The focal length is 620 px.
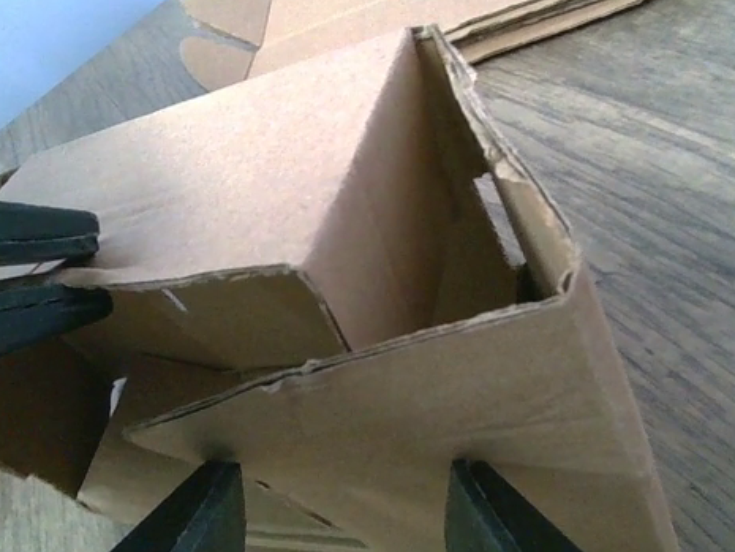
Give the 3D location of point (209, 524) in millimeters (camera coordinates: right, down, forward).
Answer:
(-19, 29, 71)

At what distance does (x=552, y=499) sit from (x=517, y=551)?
34 mm

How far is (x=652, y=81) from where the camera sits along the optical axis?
21.8cm

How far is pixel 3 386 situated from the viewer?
0.434ft

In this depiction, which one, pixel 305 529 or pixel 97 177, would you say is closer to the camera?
pixel 97 177

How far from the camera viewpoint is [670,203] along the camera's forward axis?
0.184m

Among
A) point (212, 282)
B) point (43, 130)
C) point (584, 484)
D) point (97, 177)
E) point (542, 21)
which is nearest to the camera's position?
point (212, 282)

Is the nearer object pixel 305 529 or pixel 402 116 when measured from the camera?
pixel 402 116

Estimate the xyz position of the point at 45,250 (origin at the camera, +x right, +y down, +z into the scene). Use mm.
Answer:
(-46, -4, 86)

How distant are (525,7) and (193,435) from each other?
0.228 m

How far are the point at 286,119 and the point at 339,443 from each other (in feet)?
0.164

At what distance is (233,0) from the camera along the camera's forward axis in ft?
1.125

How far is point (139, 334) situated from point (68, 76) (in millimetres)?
524

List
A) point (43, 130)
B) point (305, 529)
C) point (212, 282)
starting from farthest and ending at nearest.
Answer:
point (43, 130)
point (305, 529)
point (212, 282)

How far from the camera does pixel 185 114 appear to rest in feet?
0.392

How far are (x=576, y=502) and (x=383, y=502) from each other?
31 millimetres

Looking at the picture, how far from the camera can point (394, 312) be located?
3.42 inches

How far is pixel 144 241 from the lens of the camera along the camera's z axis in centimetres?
8.8

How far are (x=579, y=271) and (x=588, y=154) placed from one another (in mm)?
160

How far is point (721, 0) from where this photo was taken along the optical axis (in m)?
0.227

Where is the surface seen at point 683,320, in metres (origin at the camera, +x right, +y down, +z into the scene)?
(0.081, 0.011, 0.161)

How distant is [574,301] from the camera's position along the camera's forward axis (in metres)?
0.064

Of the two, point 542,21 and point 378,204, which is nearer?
point 378,204
